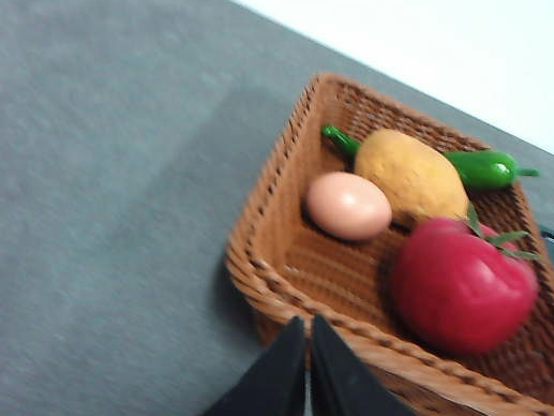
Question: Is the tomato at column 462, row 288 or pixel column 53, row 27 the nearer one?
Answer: The tomato at column 462, row 288.

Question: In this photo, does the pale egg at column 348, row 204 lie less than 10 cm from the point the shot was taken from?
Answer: No.

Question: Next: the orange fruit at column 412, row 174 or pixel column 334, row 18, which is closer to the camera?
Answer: The orange fruit at column 412, row 174.

